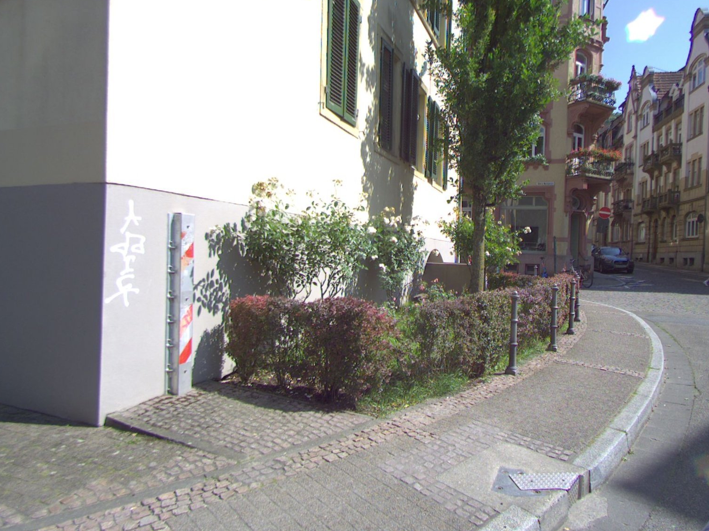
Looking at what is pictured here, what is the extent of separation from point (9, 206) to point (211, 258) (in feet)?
5.20

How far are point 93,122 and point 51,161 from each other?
519 millimetres

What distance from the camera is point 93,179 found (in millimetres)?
3492

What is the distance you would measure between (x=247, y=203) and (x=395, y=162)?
467 cm

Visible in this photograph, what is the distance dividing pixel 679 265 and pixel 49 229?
38725mm

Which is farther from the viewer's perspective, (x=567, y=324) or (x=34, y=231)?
(x=567, y=324)

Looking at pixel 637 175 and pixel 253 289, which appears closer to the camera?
pixel 253 289

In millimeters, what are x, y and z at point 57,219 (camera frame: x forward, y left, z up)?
(3650, 2257, 341)

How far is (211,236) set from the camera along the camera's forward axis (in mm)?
4454

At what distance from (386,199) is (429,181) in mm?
3239

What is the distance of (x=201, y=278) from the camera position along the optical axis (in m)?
4.31

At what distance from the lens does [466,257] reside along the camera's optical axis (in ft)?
35.9

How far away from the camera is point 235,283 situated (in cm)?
479

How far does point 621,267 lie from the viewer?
88.0ft

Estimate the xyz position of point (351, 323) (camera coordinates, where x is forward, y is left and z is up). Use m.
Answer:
(7.39, 0.04, -0.89)

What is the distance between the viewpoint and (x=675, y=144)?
108 feet

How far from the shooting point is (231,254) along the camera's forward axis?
4710mm

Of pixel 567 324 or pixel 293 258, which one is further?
pixel 567 324

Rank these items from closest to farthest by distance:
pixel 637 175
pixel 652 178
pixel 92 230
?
pixel 92 230 → pixel 652 178 → pixel 637 175

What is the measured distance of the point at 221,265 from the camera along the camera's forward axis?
458 centimetres

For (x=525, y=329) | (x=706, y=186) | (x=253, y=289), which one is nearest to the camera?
(x=253, y=289)

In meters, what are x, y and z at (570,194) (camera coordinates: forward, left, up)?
(21.78, -10.40, 3.31)

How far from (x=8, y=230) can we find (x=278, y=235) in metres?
2.18
